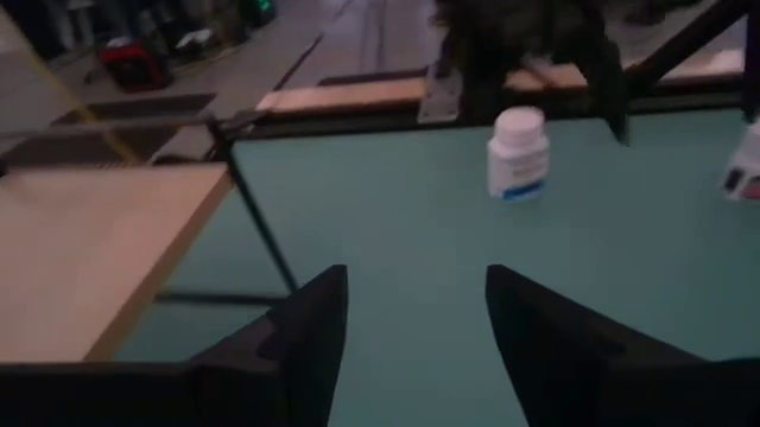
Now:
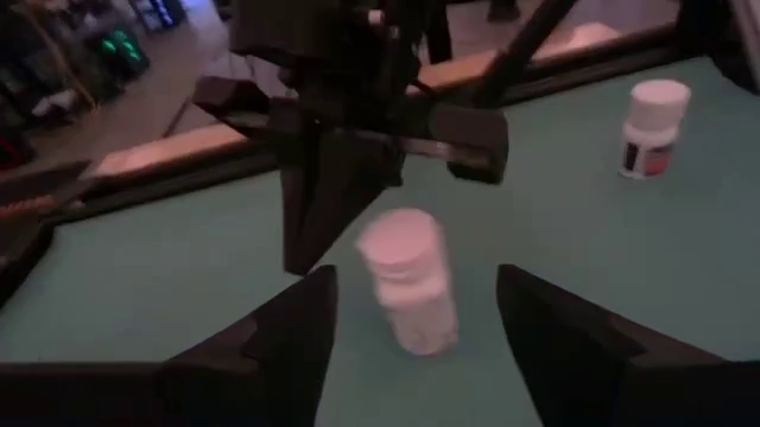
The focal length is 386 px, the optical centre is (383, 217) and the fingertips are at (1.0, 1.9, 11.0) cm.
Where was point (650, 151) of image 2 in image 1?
[753, 179]
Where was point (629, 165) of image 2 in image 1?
[730, 188]
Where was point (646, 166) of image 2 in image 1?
[747, 192]
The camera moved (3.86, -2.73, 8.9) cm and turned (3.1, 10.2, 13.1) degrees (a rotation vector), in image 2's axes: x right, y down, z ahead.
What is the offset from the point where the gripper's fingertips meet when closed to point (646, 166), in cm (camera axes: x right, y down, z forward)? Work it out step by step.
In image 1: (747, 192)
Lens distortion: small
Corrected for the turn = (747, 192) rotated by (-3.1, -10.2, -13.1) degrees = (623, 151)
Disparity in x = 623 - 646 = -23 px
Pixels from centre = 623 - 383 = 240 px
Depth = (focal length * move right - pixels from centre * move ahead) / disparity = (386 * 3.86 - 240 * 8.9) / (-23) = (1489.96 - 2136) / (-23) = -646.04 / (-23) = 28.1 cm
Right of the camera ≈ 19.5 cm
Down from the camera ≈ -3.8 cm
Offset = (right, down, depth) - fingertips = (19.5, -3.8, 28.1) - (1.0, 1.9, 11.0) = (18.5, -5.7, 17.1) cm
If I closed now, would that point be between the fingertips? no
